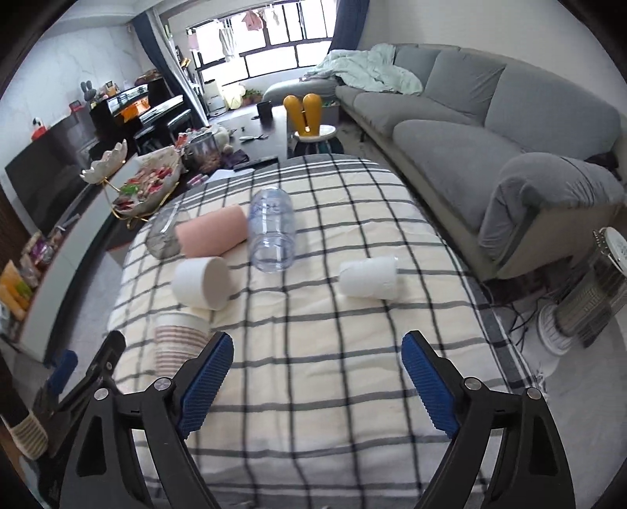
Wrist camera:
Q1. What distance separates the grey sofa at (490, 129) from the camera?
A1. Around 34.9 inches

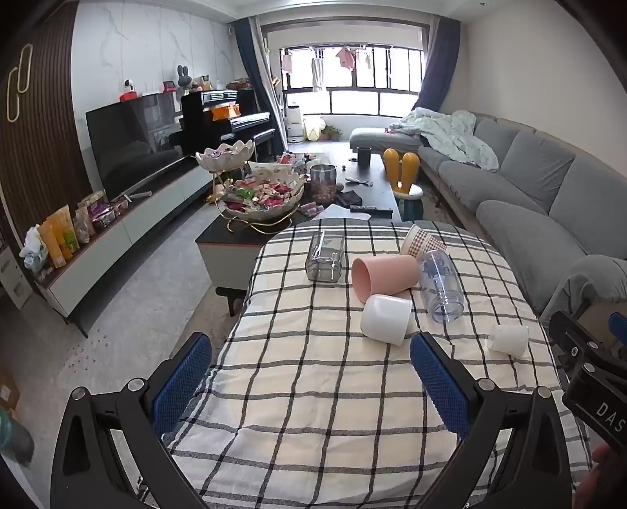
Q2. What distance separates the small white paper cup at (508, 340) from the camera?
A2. Around 10.3 inches

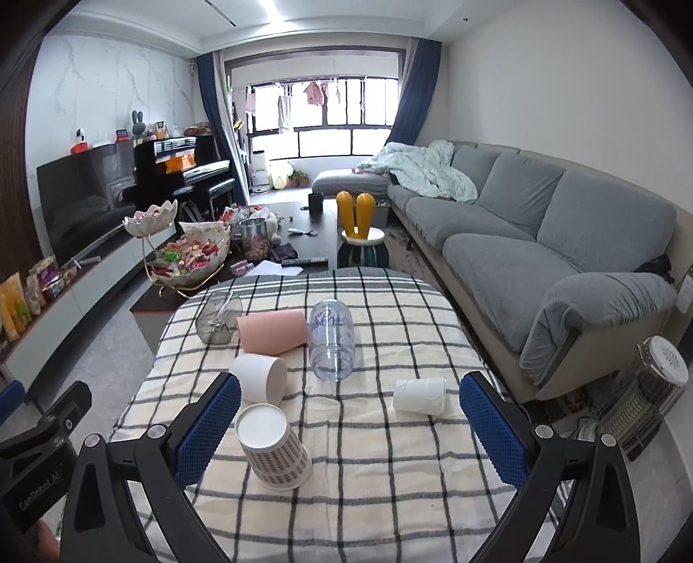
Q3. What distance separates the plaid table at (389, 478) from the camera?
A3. Around 9.4 inches

